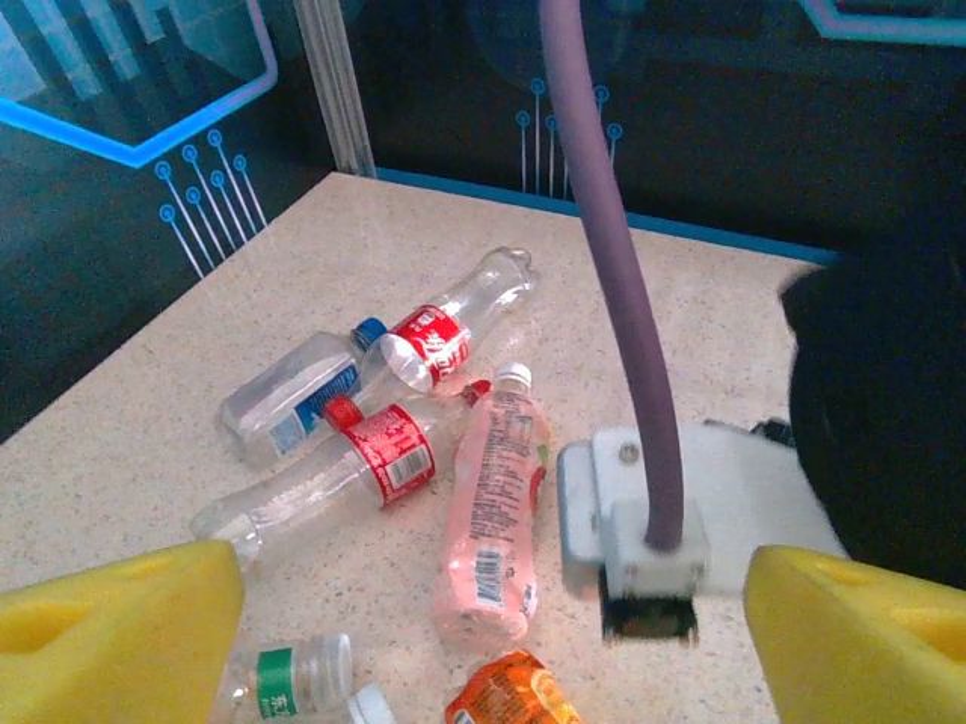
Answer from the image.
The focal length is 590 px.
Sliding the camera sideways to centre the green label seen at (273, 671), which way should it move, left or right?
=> left
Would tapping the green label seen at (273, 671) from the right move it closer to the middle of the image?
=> no
